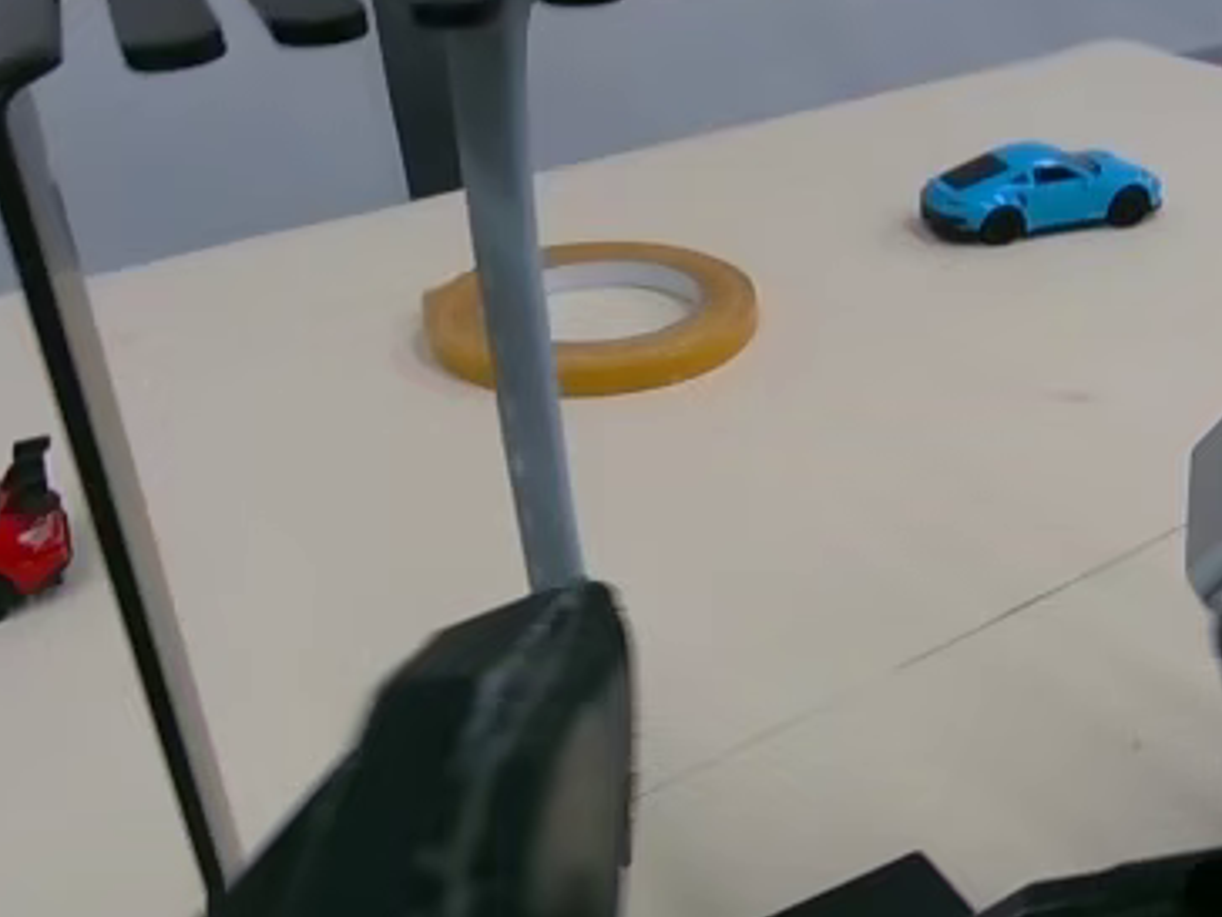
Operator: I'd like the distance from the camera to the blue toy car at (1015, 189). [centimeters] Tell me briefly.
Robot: The blue toy car at (1015, 189) has a depth from the camera of 52.6 cm.
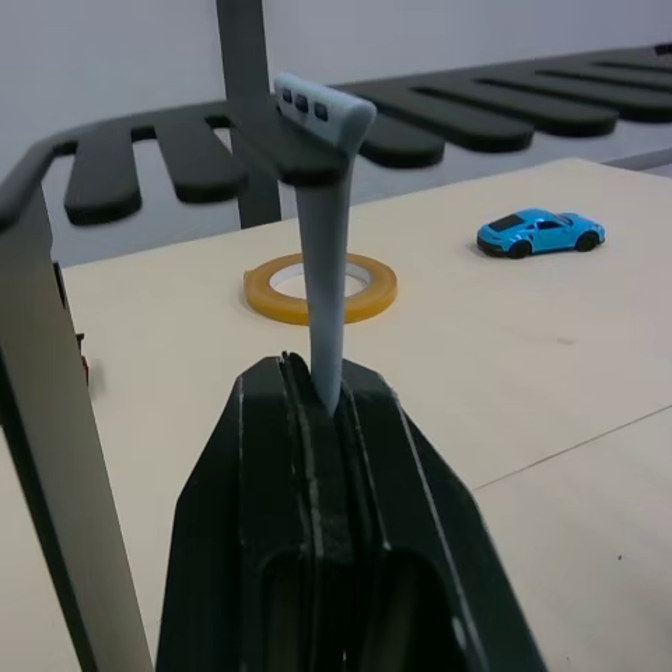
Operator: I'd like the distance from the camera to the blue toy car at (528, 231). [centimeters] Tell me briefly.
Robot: The blue toy car at (528, 231) has a depth from the camera of 44.9 cm.
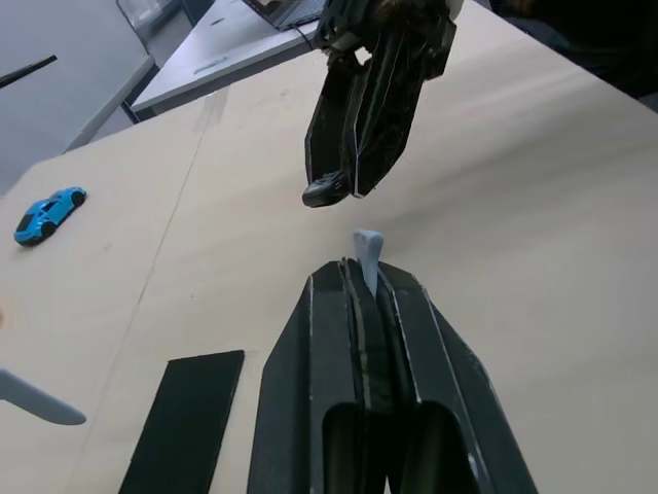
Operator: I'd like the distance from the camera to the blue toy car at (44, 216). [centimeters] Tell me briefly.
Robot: The blue toy car at (44, 216) has a depth from the camera of 48.4 cm.
